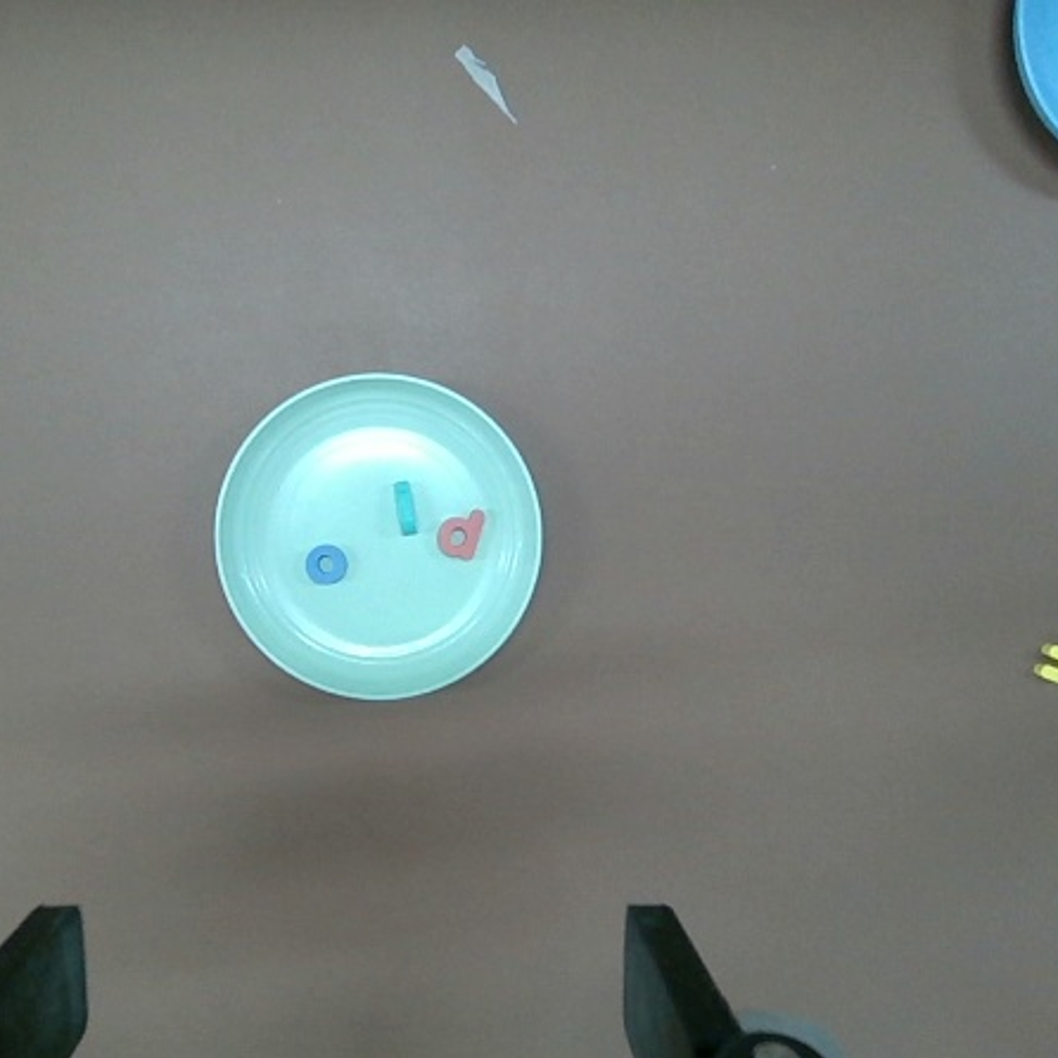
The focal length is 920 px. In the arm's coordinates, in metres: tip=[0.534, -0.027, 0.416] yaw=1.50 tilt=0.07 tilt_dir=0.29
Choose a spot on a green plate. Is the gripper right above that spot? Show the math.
Green plate: pixel (364, 580)
Spot straight below the gripper: (383, 579)
Offset right in the picture ≈ -0.013 m
Offset up in the picture ≈ 0.000 m
Picture right, in the arm's axes = (cos(yaw), sin(yaw)) = (cos(1.50), sin(1.50)) = (0.071, 0.997)
Picture up, in the arm's axes = (-sin(yaw), cos(yaw)) = (-0.997, 0.071)
Move = offset right * picture right + offset up * picture up = -0.013 * (0.071, 0.997) + 0.000 * (-0.997, 0.071) = (-0.001, -0.013) m
Target = tip + move = (0.534, -0.027) + (-0.001, -0.013) = (0.533, -0.040) m
Distance to move = sqrt((-0.001)^2 + (-0.013)^2) = 0.013 m
Lined up (within 0.02 m)? 0.013 < 0.02, so yes
